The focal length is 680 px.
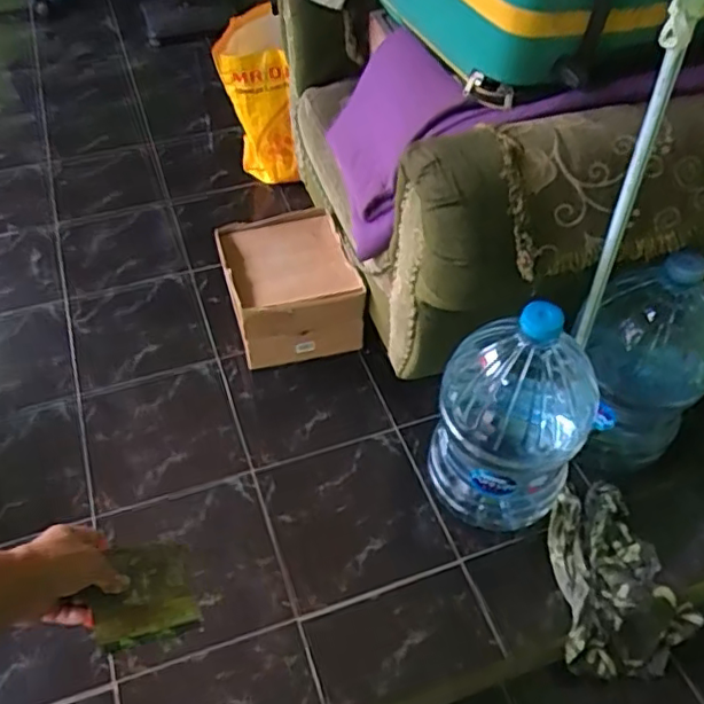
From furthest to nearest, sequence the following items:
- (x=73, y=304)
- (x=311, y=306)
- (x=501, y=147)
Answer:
(x=73, y=304) > (x=311, y=306) > (x=501, y=147)

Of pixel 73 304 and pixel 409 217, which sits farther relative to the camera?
pixel 73 304

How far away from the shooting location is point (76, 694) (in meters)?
1.10

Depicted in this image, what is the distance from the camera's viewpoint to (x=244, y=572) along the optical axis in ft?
3.98

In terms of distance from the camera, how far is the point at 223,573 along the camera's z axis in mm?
1208

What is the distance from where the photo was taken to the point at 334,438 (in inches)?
55.86

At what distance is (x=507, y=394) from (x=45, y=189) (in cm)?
171.6

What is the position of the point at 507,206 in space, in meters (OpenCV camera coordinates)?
(0.222, -0.207, 0.972)

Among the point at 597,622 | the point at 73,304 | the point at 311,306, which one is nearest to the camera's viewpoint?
the point at 597,622

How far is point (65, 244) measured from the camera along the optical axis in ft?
6.03

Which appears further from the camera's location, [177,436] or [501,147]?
[177,436]

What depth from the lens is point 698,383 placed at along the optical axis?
1156mm

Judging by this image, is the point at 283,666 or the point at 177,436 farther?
the point at 177,436

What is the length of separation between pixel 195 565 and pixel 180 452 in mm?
256

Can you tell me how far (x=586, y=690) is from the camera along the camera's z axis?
1.17 metres

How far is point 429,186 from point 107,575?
2.201 ft

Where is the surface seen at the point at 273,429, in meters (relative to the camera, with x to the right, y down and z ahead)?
(-0.164, 0.161, 1.421)

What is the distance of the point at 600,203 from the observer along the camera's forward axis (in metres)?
1.03

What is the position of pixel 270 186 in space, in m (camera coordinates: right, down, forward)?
(-0.243, -0.492, 2.023)

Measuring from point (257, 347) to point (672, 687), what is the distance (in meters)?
1.01

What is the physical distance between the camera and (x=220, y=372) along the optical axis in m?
1.54

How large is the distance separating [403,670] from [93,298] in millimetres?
1154

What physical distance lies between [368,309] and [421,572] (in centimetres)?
52.4
